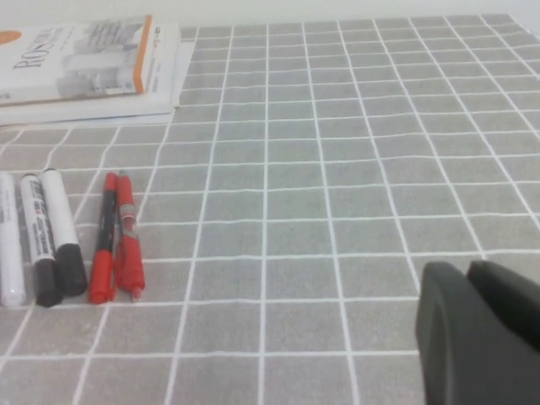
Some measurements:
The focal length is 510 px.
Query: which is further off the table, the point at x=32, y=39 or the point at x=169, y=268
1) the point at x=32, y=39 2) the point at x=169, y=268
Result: 1
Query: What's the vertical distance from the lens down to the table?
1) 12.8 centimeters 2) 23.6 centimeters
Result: 2
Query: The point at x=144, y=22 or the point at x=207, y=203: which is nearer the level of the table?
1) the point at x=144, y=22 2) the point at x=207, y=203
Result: 2
